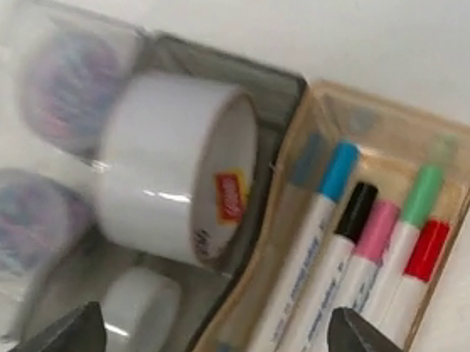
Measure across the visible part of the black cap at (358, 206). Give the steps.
Real size ≈ 2.8 cm
Edge pixels: (346, 237), (367, 184)
Apparent size = √((367 − 346)² + (237 − 184)²) = 57 px
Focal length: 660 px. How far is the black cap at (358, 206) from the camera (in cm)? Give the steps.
Depth = focal length × real size / apparent size = 660 × 2.8 / 57 = 32.4 cm
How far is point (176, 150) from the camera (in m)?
0.273
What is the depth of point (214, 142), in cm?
28.0
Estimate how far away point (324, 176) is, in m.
0.334
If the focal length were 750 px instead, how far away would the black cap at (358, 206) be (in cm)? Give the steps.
Depth = focal length × real size / apparent size = 750 × 2.8 / 57 = 36.8 cm
